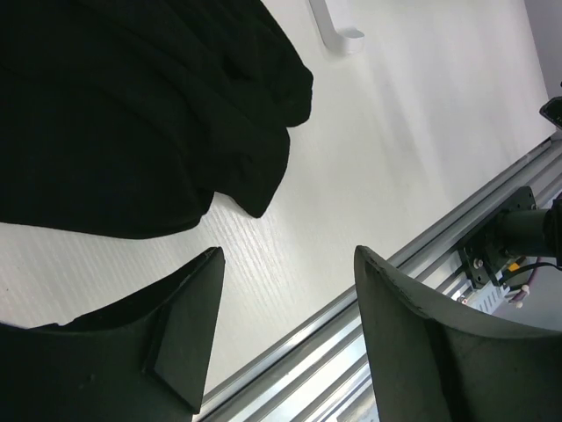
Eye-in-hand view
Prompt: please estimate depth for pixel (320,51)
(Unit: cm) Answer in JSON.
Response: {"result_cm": 33.5}

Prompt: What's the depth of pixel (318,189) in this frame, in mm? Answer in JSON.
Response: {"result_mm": 327}

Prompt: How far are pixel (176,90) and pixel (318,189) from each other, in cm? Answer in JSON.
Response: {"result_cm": 16.3}

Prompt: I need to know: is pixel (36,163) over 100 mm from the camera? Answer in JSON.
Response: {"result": true}

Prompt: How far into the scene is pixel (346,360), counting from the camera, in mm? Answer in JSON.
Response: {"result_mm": 334}

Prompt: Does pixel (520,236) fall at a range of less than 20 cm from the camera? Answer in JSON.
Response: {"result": false}

